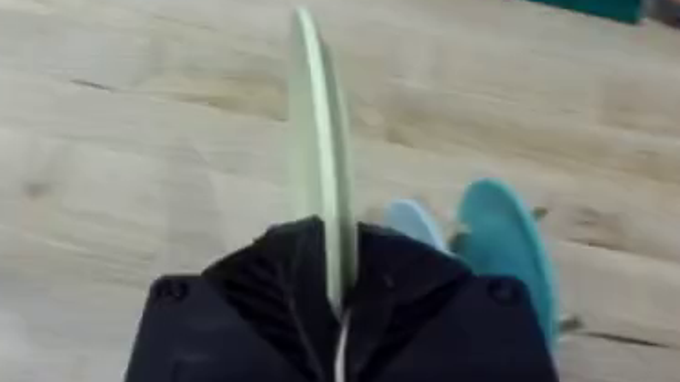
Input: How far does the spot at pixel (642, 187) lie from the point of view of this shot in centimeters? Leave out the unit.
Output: 46.8
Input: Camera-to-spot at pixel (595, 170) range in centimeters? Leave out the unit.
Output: 47.0
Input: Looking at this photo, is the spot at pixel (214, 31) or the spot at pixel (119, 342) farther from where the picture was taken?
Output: spot at pixel (214, 31)
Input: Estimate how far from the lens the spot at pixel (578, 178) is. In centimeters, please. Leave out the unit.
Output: 46.8
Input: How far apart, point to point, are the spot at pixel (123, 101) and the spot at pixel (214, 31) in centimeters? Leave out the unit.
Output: 8.5
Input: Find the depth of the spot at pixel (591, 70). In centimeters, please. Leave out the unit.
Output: 49.5
